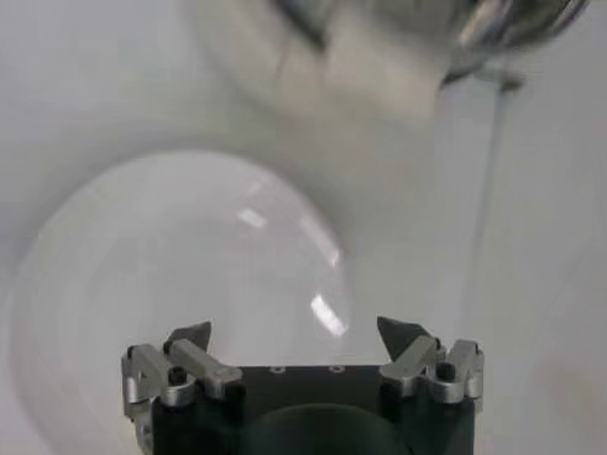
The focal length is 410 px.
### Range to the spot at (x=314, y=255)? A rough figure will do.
17 inches

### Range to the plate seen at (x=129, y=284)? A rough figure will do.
14 inches

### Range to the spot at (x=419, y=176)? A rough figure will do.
20 inches

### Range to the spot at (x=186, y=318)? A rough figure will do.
15 inches

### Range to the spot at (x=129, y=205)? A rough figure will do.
14 inches

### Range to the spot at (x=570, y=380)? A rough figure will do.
17 inches

